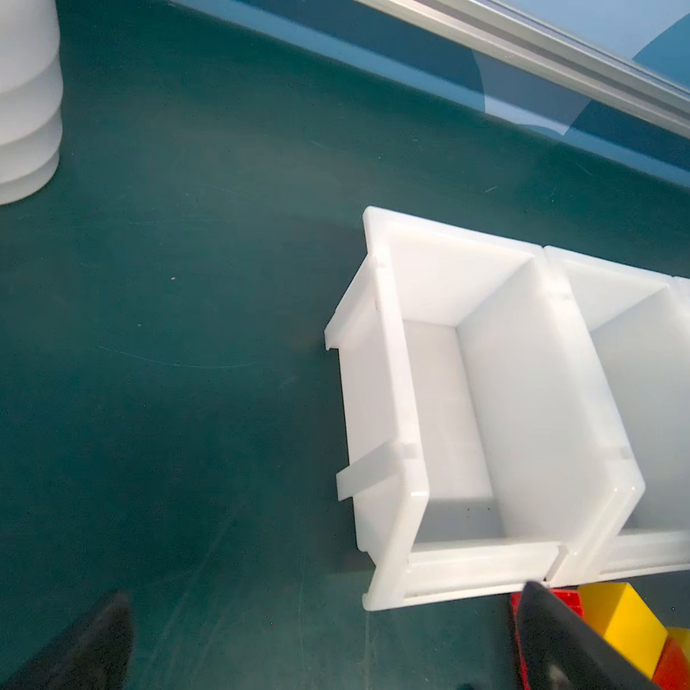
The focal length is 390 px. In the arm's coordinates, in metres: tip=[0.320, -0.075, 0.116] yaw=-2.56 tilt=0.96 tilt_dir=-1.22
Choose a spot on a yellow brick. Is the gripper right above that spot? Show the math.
Yellow brick: at (622, 619)
Where the gripper would land: (251, 585)
Gap right in the picture: about 0.202 m
Gap up in the picture: about -0.019 m
Picture right, in the arm's axes = (cos(yaw), sin(yaw)) = (cos(-2.56), sin(-2.56)) = (-0.836, -0.549)
Picture up, in the arm's axes = (-sin(yaw), cos(yaw)) = (0.549, -0.836)
Move = gap right * picture right + gap up * picture up = 0.202 * (-0.836, -0.549) + (-0.019) * (0.549, -0.836) = (-0.179, -0.095) m
Goal = tip + move = (0.320, -0.075) + (-0.179, -0.095) = (0.141, -0.170) m
Distance to move = sqrt((-0.179)^2 + (-0.095)^2) = 0.203 m
Lined up (within 0.02 m)? 0.203 >= 0.02, so no
